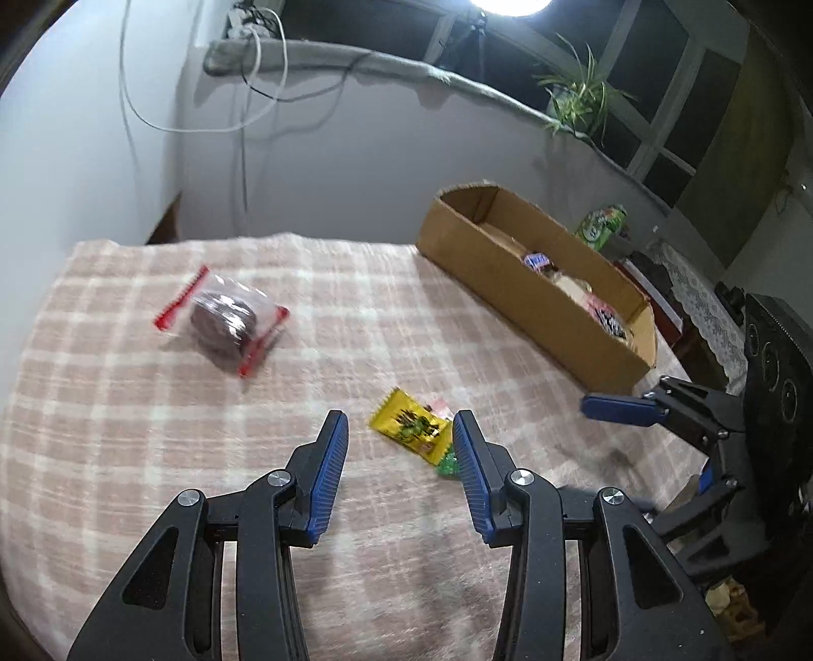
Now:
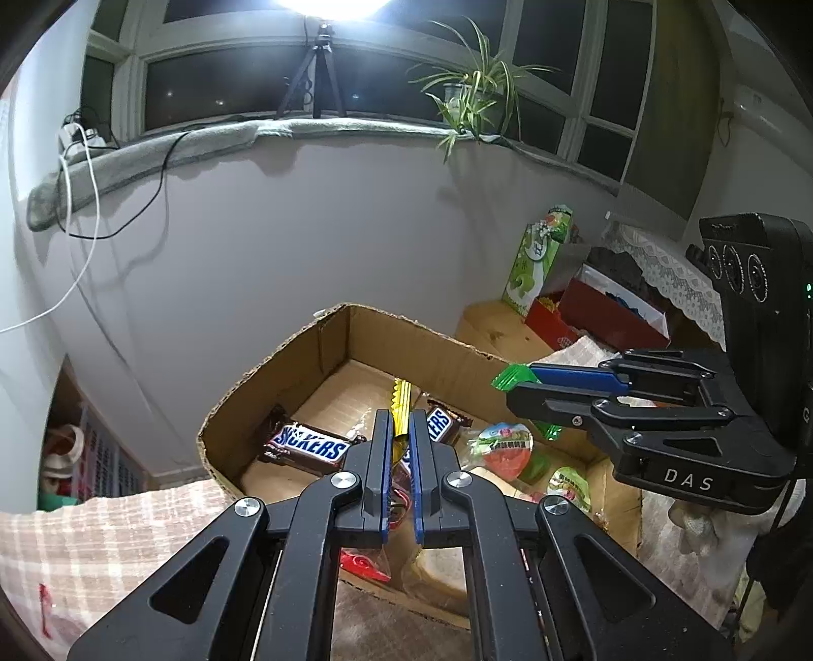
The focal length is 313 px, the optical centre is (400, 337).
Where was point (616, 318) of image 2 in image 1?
hidden
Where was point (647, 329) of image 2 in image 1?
[666, 322]
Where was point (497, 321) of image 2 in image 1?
hidden
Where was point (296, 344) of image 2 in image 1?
[469, 191]
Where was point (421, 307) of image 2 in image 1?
hidden
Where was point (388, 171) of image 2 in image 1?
[504, 133]
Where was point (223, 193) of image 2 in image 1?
[386, 105]
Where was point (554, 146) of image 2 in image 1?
[626, 161]
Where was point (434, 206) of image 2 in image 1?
[527, 170]
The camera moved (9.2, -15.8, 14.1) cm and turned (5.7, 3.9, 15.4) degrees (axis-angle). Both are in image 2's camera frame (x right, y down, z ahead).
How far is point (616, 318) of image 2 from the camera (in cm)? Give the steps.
Same point in image 1: hidden, so can't triangulate
Estimated depth ≈ 61.6 cm
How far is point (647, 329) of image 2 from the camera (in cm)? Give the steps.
Same point in image 1: (666, 322)
Lens distortion: too large to triangulate
Estimated depth ≈ 56.6 cm
